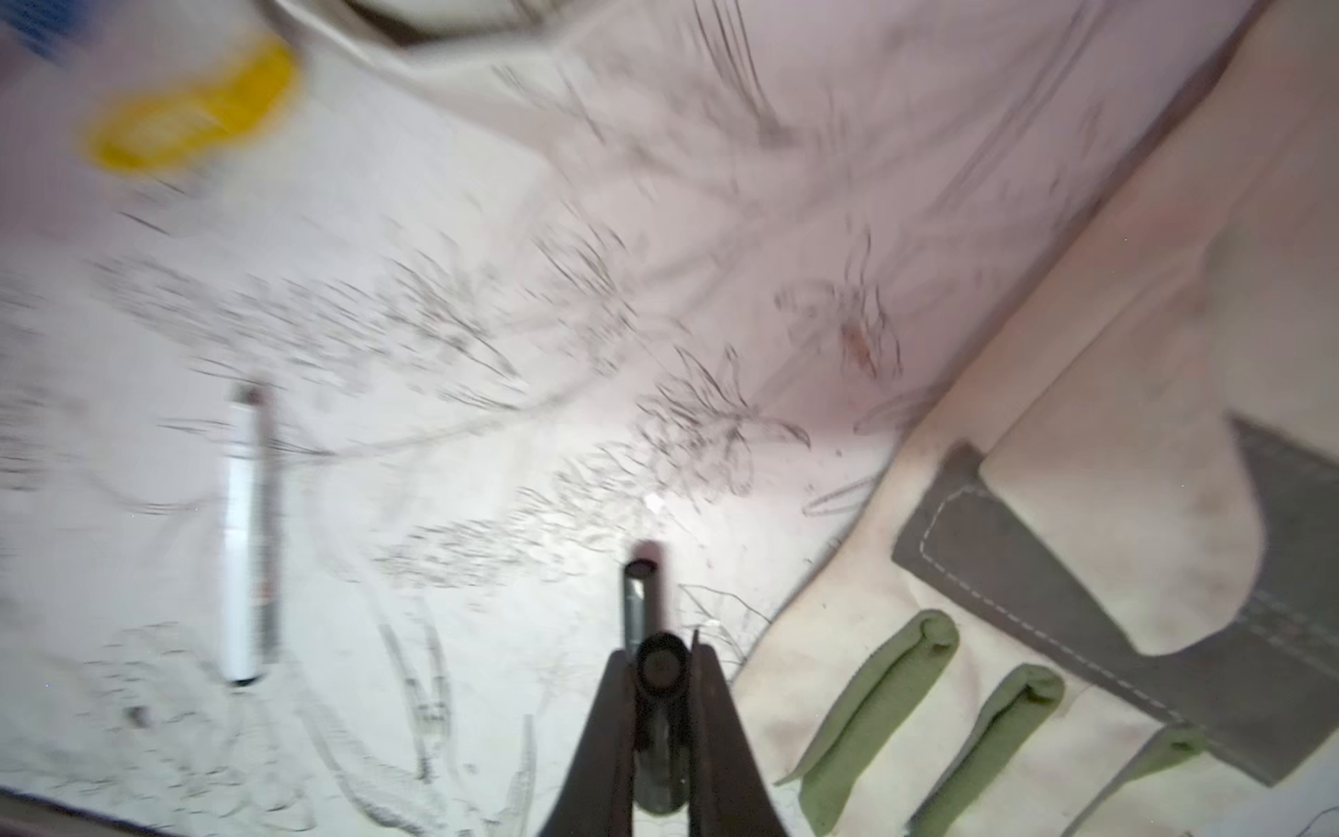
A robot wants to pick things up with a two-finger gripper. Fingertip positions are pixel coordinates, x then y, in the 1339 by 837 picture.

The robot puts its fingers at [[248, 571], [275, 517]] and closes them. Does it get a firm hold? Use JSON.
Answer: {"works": false, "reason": "too_narrow"}

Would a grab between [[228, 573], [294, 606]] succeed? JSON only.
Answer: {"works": true}

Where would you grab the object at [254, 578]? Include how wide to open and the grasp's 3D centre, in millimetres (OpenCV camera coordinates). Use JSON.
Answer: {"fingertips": [[208, 534], [317, 555]], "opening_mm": 54, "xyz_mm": [-162, 53, 194]}

